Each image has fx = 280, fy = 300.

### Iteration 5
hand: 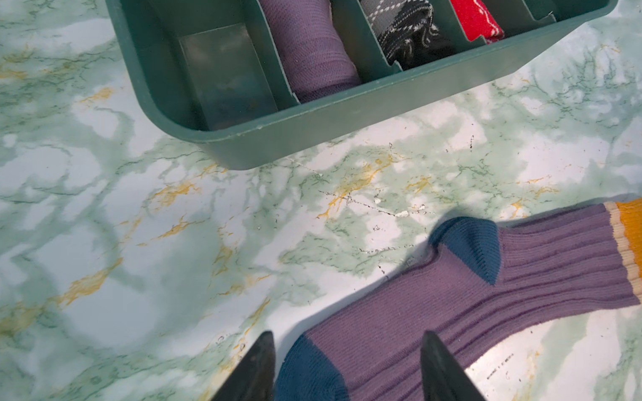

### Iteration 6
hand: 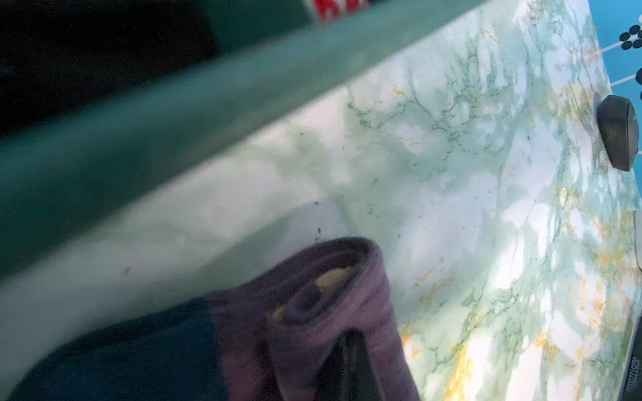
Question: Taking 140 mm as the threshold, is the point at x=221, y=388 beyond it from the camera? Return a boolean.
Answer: false

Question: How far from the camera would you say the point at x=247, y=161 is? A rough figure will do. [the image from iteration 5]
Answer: 180 mm

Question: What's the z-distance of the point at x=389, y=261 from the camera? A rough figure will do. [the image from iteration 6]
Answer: 135 mm

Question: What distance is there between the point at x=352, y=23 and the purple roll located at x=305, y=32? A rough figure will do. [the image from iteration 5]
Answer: 36 mm

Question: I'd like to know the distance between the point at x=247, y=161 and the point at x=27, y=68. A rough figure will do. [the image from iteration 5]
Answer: 165 mm

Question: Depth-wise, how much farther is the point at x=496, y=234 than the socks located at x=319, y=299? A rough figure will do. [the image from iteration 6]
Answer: 93 mm

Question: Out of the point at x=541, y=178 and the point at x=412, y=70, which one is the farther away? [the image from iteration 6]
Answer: the point at x=541, y=178

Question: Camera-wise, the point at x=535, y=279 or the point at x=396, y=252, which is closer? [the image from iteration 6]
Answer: the point at x=396, y=252

